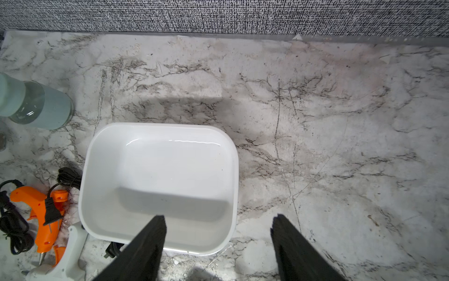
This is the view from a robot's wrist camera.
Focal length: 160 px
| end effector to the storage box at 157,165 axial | 18 cm |
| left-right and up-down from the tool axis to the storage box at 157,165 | 12 cm left, 9 cm down |
